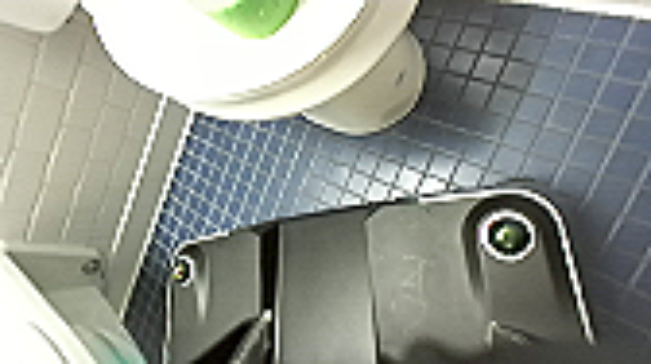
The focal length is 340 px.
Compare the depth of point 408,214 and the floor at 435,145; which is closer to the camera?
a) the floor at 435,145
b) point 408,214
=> b)
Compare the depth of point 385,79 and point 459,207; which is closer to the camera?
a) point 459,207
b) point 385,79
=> a)
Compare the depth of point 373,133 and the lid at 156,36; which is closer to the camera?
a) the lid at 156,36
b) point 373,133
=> a)
